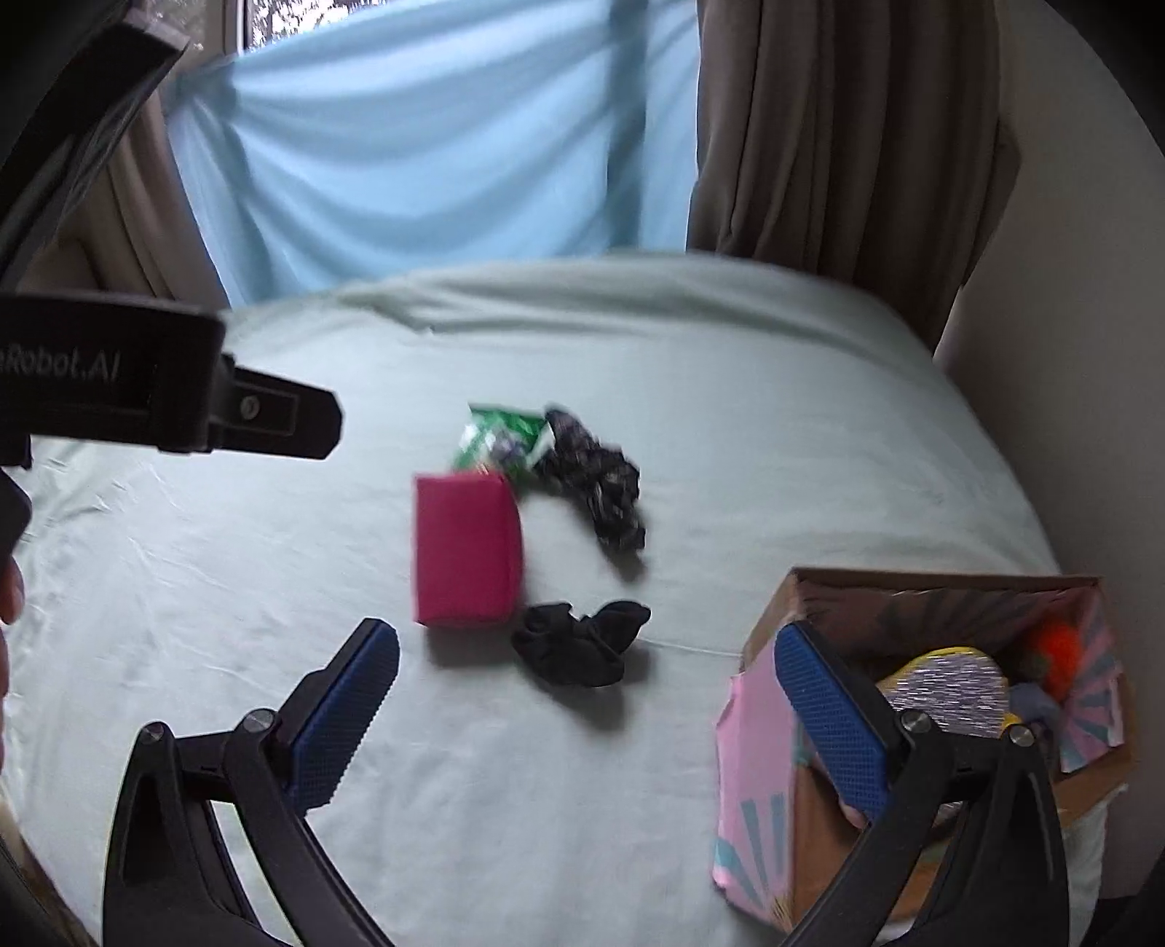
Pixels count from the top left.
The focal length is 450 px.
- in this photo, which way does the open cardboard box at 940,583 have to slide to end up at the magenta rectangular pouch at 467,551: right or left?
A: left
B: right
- A
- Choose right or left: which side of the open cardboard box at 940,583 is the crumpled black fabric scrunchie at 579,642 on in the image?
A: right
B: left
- B
